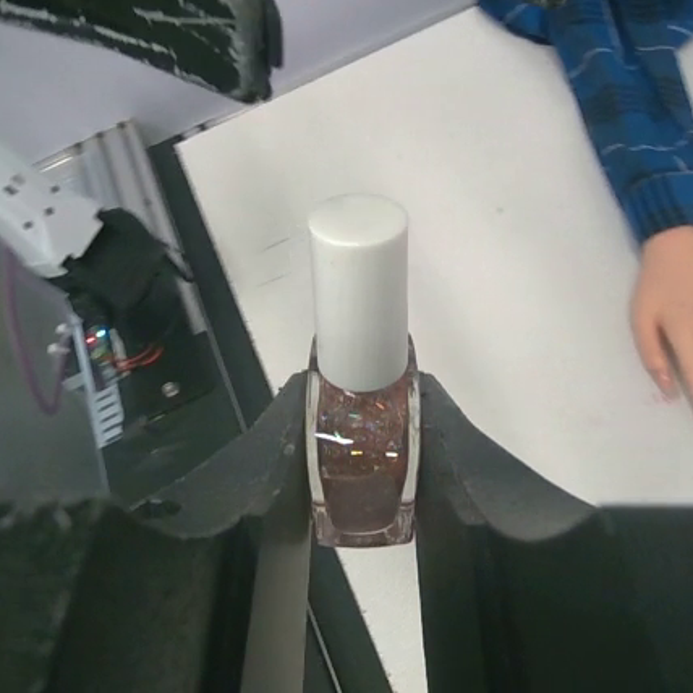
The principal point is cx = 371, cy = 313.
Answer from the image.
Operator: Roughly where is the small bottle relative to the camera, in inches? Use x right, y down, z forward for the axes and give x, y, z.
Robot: (-0.1, 0.4, 4.1)
